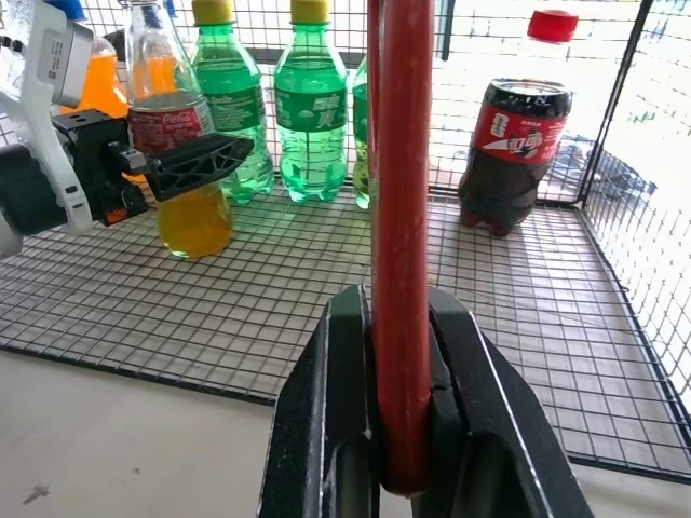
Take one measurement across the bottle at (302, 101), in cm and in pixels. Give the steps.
Real span ≈ 5.7 cm
Edges: (276, 101), (346, 101)
Span in pixels = 346 - 276 = 70 px
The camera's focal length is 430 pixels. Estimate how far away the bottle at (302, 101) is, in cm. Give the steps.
Distance from the camera = focal length * real span / span in pixels = 430 * 5.7 / 70 = 35.0 cm
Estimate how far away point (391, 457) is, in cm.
6.1
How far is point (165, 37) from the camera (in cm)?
26.8
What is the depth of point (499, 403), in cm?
6.0
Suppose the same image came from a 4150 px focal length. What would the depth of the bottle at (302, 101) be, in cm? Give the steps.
Distance from the camera = focal length * real span / span in pixels = 4150 * 5.7 / 70 = 337.9 cm
